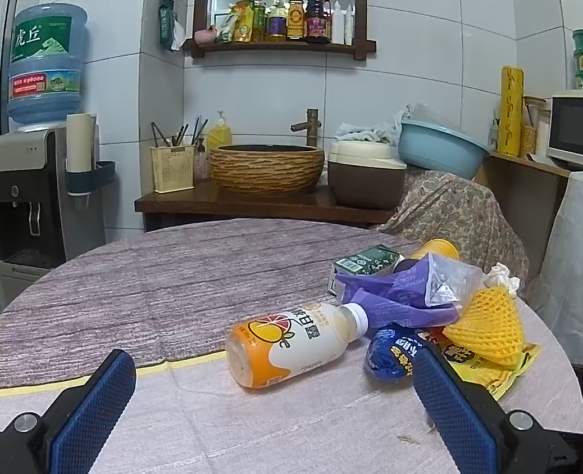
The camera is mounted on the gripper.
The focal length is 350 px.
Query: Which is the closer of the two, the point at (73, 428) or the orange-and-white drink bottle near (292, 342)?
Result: The point at (73, 428), it seems.
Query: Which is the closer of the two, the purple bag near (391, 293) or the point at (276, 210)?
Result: The purple bag near (391, 293), it seems.
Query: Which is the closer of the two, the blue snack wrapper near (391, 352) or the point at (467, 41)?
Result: The blue snack wrapper near (391, 352), it seems.
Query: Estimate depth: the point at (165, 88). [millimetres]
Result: 1147 mm from the camera.
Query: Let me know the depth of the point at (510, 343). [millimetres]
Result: The point at (510, 343) sits about 228 mm away.
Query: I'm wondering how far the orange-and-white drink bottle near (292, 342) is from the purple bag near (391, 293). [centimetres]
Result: Best guess: 9.9 cm.
